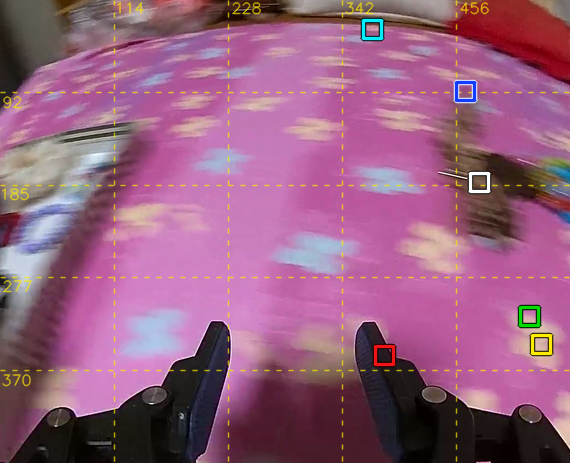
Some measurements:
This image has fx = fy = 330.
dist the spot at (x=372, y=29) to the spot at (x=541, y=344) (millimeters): 573
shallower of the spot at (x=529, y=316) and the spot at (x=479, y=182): spot at (x=529, y=316)
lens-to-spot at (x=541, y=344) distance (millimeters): 161
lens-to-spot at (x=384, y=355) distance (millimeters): 93
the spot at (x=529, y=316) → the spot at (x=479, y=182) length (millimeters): 109
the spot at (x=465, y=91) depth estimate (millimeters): 357
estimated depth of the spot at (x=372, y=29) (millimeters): 521
